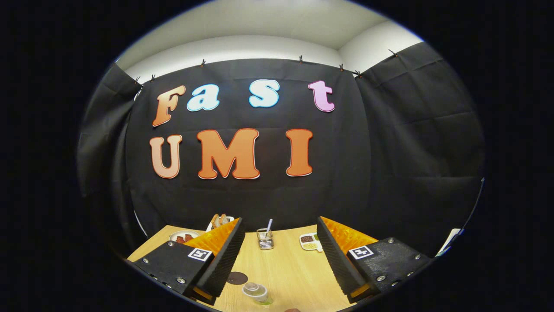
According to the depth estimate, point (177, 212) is twenty-six inches from the camera.
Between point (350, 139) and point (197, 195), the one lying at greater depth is point (350, 139).
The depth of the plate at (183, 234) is twenty-one inches.
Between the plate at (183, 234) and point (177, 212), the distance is eight inches.
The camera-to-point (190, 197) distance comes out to twenty-seven inches.
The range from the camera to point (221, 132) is twenty-eight inches.
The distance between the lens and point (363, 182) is thirty-three inches.
